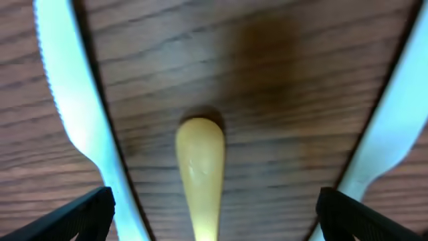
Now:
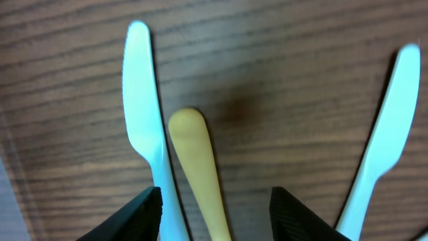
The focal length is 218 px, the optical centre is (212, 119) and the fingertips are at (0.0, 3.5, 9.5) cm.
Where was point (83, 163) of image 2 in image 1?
[10, 169]
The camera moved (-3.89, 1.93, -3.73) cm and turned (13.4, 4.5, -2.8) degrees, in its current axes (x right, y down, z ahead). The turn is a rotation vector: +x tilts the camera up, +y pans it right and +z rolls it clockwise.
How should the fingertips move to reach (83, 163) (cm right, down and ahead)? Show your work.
Same point in image 1: (10, 169)
Lens distortion: small
Without the rotation = (10, 169) rotated by (-13.4, -4.5, 2.8) degrees = (-48, 221)
Disparity in x = -48 - 83 = -131 px
Pixels from centre = -48 - 212 = -260 px
Depth = (focal length * move right - pixels from centre * move ahead) / disparity = (218 * (-3.89) - (-260) * (-3.73)) / (-131) = (-848.02 - 969.8) / (-131) = -1817.82 / (-131) = 13.9 cm
Right of the camera = (x - centre x) * depth / focal length = (83 - 212) * 13.9 / 218 = -8.2 cm
Down from the camera = (y - centre y) * depth / focal length = (163 - 119) * 13.9 / 218 = 2.8 cm
From the fingertips = (right, down, depth) - fingertips = (-8.2, 2.8, 13.9) - (0.0, 3.5, 9.5) = (-8.2, -0.7, 4.4) cm
Would the fingertips close on that exact spot? no
